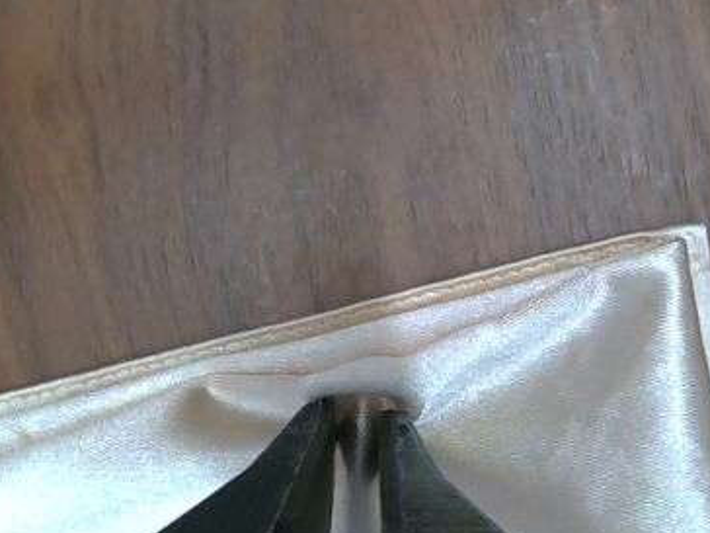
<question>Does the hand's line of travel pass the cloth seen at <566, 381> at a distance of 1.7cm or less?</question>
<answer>No.</answer>
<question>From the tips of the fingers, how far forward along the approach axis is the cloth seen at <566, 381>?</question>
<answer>Around 0.3in forward.</answer>
